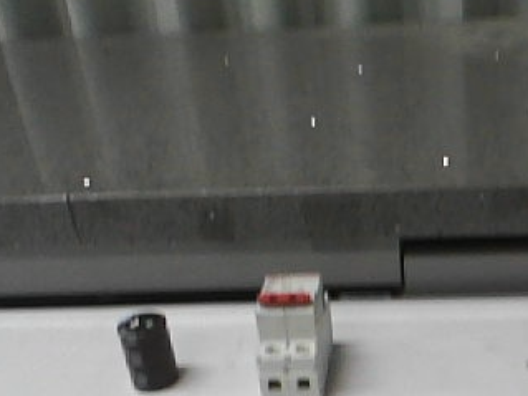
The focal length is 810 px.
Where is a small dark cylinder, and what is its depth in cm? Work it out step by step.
Pixel: (143, 332)
Edges: (138, 313), (158, 388)
Span in the image = sqrt((158 - 138)^2 + (388 - 313)^2) = 78 px
True span: about 4.9 cm
Depth = focal length * true span / span in the image = 810 * 4.9 / 78 = 50.9 cm
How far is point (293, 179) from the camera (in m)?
0.575
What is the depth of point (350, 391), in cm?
50.6
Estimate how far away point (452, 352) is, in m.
0.537
